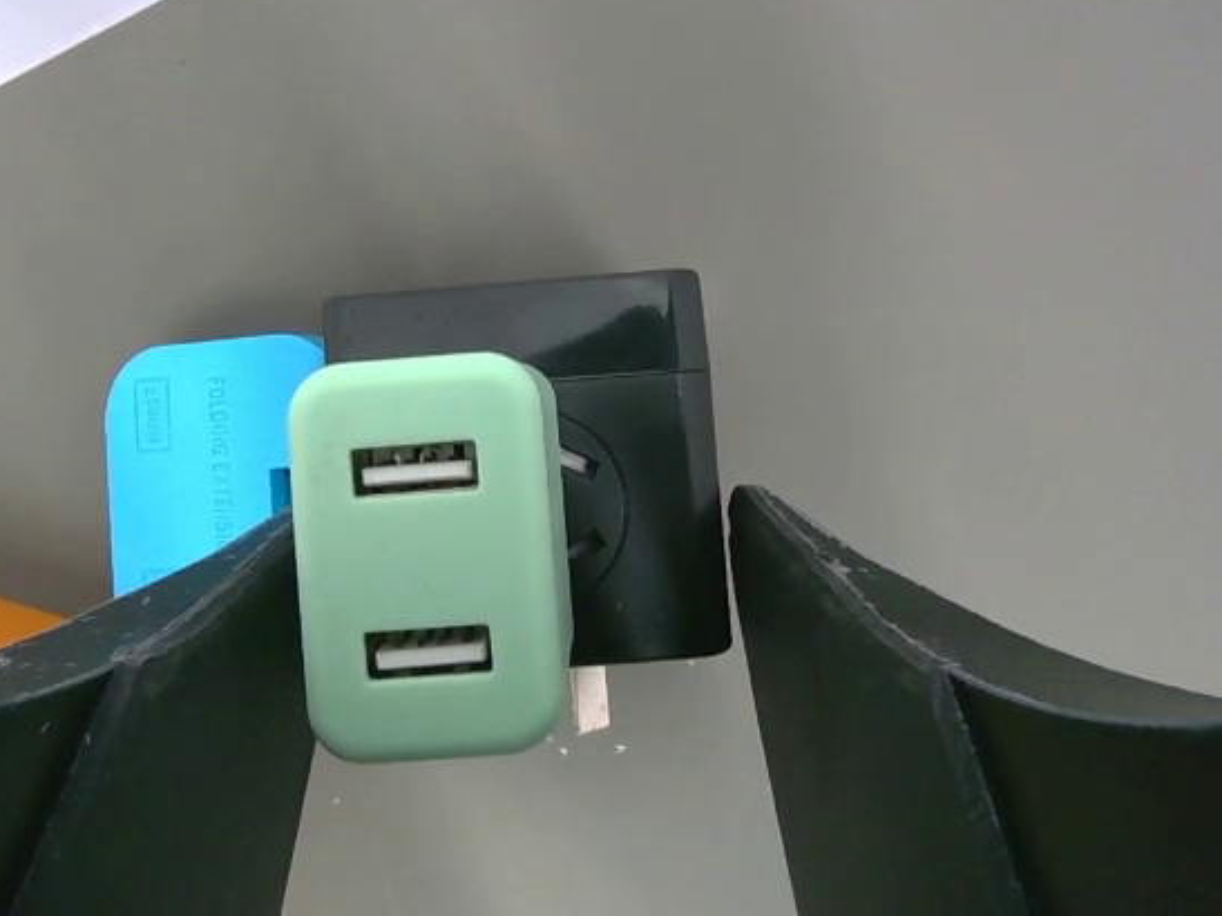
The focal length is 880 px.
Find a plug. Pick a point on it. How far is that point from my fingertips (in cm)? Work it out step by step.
Where the fingertips would meet: pixel (538, 506), depth ≈ 14.9 cm
Plug: pixel (430, 535), depth ≈ 8.5 cm
Ahead = object depth − fingertip depth = 8.5 − 14.9 = -6.4 cm
Right of the fingertips ≈ -0.9 cm
Down from the fingertips ≈ -0.6 cm
Straight-line distance = √(ahead² + right² + down²) = √((-6.4)² + (-0.9)² + (-0.6)²) = 6.5 cm
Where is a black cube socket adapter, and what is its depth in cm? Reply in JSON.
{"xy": [617, 340], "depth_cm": 12.7}
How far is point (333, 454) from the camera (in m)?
0.085
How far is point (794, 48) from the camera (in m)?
0.192
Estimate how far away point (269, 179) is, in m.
0.193
